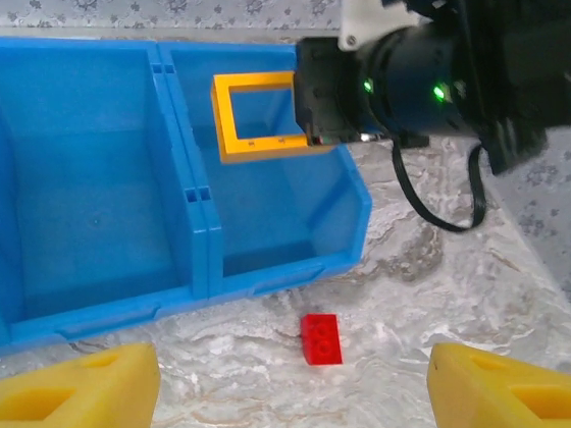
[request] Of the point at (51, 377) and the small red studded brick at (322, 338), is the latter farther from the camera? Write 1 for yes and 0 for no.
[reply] 1
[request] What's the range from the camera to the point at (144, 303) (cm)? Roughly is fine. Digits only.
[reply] 31
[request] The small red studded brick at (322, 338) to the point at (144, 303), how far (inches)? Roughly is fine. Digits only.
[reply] 7
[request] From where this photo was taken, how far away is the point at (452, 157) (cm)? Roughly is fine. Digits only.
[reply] 60
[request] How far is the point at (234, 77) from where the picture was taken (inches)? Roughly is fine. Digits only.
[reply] 12
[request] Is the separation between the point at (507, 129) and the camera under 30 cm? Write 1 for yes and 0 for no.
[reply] 1
